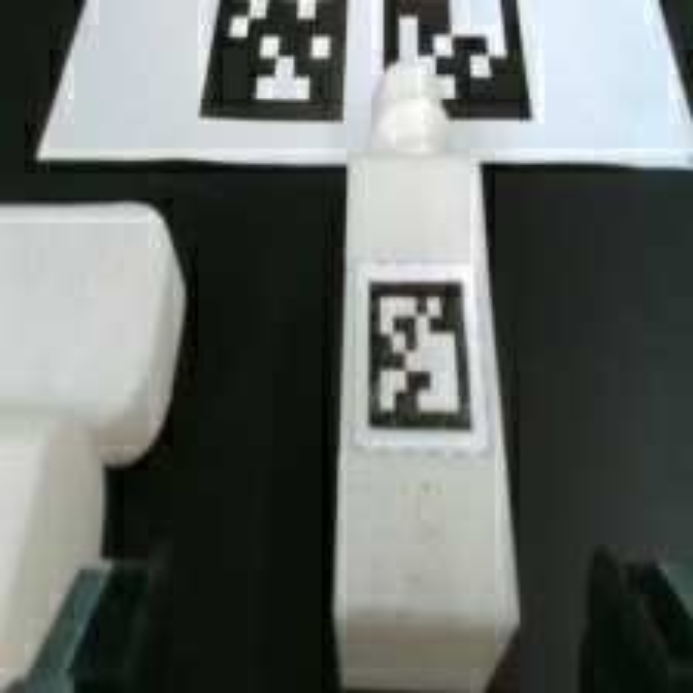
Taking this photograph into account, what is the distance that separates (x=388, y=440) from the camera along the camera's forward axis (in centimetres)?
9.1

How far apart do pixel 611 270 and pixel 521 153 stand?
0.108 feet

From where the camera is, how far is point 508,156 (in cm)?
15.2

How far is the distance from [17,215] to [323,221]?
0.08 metres

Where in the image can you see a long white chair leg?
(419,372)

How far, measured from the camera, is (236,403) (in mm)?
128

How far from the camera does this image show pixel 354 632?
8.3 cm

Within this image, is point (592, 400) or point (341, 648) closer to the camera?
point (341, 648)

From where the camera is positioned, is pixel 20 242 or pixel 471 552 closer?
pixel 471 552

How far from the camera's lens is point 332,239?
5.69 inches

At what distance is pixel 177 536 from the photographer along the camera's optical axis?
0.12 meters

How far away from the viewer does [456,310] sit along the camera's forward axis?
10.0 centimetres

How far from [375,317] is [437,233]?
1.8cm

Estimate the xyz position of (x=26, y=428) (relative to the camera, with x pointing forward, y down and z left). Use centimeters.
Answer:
(9.7, 1.0, 6.4)

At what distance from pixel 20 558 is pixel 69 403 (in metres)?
0.02

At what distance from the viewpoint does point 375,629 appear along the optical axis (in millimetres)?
81

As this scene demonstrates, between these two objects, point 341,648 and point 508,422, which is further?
point 508,422

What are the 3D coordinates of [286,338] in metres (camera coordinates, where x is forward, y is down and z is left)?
(0.134, 0.000, 0.018)

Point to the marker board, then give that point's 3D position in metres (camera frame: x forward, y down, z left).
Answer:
(295,78), at (0.167, -0.051, 0.019)
